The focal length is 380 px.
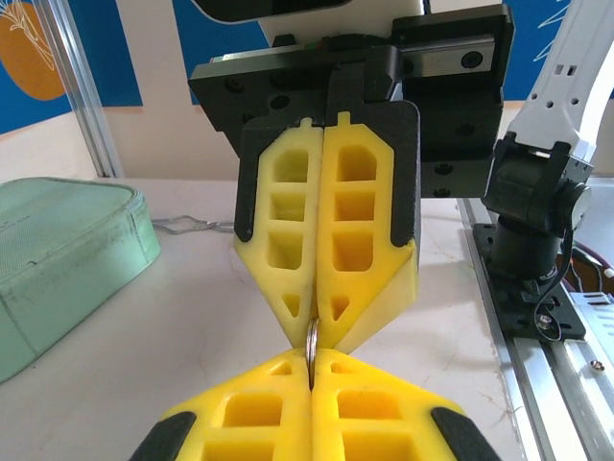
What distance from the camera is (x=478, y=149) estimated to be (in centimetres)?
13.4

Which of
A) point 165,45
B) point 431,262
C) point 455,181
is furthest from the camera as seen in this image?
point 165,45

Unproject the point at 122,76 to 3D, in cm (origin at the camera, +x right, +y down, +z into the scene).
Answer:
(-36.8, -30.5, 74.4)

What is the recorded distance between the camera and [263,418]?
74 millimetres

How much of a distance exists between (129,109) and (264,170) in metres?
0.792

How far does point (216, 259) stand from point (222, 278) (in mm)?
43

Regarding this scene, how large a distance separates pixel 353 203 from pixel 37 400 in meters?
0.359

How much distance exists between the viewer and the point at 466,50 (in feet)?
0.360

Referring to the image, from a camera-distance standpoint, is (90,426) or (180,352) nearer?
(90,426)

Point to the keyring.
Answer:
[311, 343]

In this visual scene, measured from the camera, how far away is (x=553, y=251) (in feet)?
1.232

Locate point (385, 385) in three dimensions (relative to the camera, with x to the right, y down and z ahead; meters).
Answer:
(0.015, 0.030, 0.072)

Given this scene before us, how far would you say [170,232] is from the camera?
21.74 inches

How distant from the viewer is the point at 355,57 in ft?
0.369

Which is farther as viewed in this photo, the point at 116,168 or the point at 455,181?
the point at 116,168

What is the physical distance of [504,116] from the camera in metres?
0.630

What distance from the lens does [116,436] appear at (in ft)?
0.937

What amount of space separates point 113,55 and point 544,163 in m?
0.760
